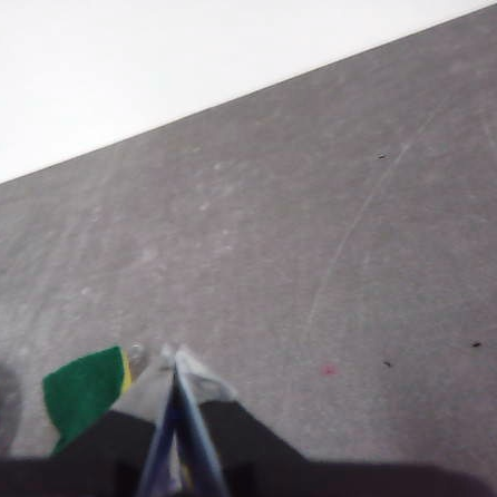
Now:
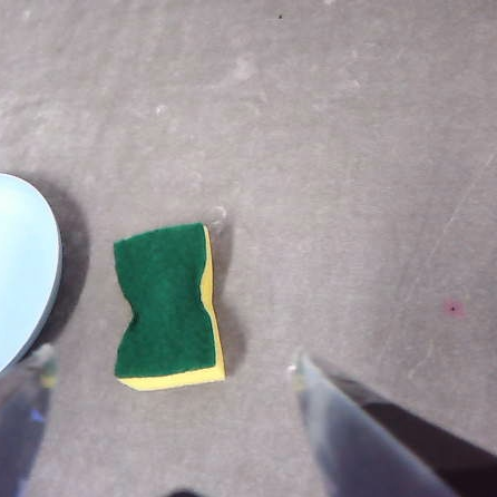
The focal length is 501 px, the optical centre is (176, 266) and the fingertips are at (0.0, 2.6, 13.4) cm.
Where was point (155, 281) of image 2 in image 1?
[79, 397]
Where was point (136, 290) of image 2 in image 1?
[62, 411]
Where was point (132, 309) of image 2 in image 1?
[59, 433]
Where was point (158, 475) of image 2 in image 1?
out of view
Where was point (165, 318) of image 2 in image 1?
[88, 423]
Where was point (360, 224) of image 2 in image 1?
[247, 331]
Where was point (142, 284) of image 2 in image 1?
[67, 404]
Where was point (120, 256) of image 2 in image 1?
[49, 387]
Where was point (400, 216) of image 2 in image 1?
[275, 319]
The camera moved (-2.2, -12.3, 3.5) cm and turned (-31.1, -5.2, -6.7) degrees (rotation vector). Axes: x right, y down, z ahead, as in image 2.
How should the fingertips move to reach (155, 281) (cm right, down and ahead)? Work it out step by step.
Match in image 1: (79, 397)
Lens distortion: small
Without the rotation = (79, 397) rotated by (31.1, 5.2, 6.7) degrees = (127, 109)
Disparity in y = 109 - 281 = -172 px
Pixels from centre = 109 - 266 = -157 px
Depth = (focal length * move down - pixels from centre * move ahead) / disparity = (501 * (-12.3) - (-157) * 3.5) / (-172) = (-6162.3 - (-549.5)) / (-172) = -5612.8 / (-172) = 32.6 cm
Right of the camera = (x - centre x) * depth / focal length = (155 - 176) * 32.6 / 501 = -1.4 cm
Down from the camera = (y - centre y) * depth / focal length = (281 - 266) * 32.6 / 501 = 1.0 cm
From the fingertips = (right, down, depth) - fingertips = (-1.4, 1.0, 32.6) - (0.0, 2.6, 13.4) = (-1.4, -1.6, 19.2) cm
Between the fingers? no
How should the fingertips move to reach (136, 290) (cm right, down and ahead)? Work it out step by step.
Match in image 1: (62, 411)
Lens distortion: small
Without the rotation = (62, 411) rotated by (31.1, 5.2, 6.7) degrees = (110, 121)
Disparity in y = 121 - 290 = -169 px
Pixels from centre = 121 - 266 = -145 px
Depth = (focal length * move down - pixels from centre * move ahead) / disparity = (501 * (-12.3) - (-145) * 3.5) / (-169) = (-6162.3 - (-507.5)) / (-169) = -5654.8 / (-169) = 33.5 cm
Right of the camera = (x - centre x) * depth / focal length = (136 - 176) * 33.5 / 501 = -2.7 cm
Down from the camera = (y - centre y) * depth / focal length = (290 - 266) * 33.5 / 501 = 1.6 cm
From the fingertips = (right, down, depth) - fingertips = (-2.7, 1.6, 33.5) - (0.0, 2.6, 13.4) = (-2.7, -1.0, 20.1) cm
Between the fingers? no
